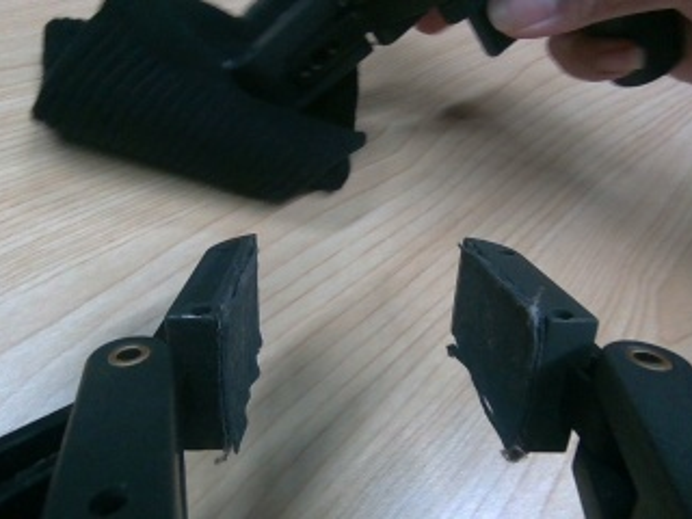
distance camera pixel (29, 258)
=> I'd estimate 4.7 in.
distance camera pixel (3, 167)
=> I'd estimate 5.3 in.
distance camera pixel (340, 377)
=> I'd estimate 5.0 in.
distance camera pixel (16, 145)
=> I'd estimate 5.5 in.
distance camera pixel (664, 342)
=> I'd estimate 6.8 in.
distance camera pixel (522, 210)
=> I'd estimate 7.6 in.
